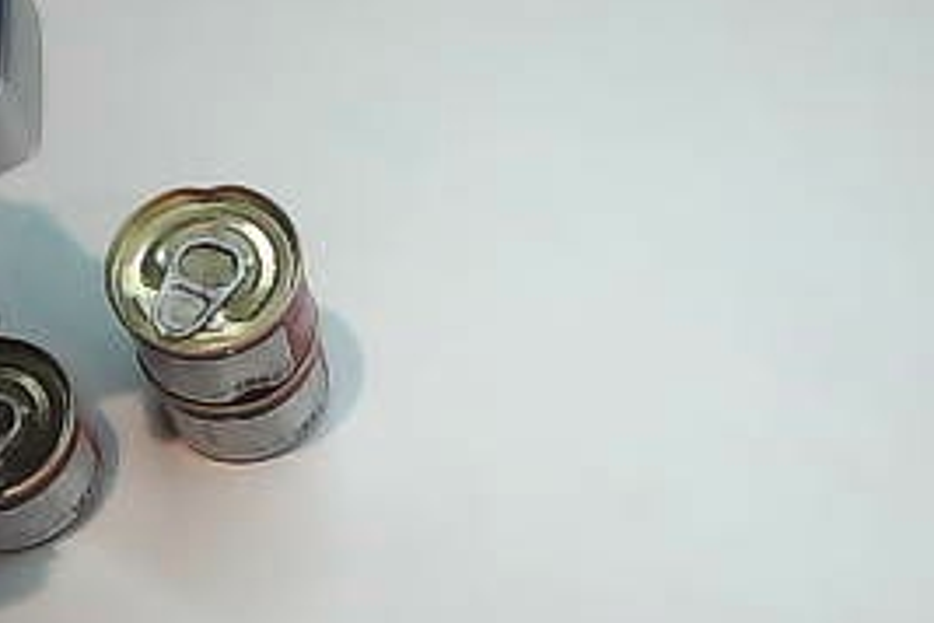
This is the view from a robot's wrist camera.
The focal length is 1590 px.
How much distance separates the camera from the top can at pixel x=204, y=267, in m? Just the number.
0.438

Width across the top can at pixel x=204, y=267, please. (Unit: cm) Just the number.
5.4

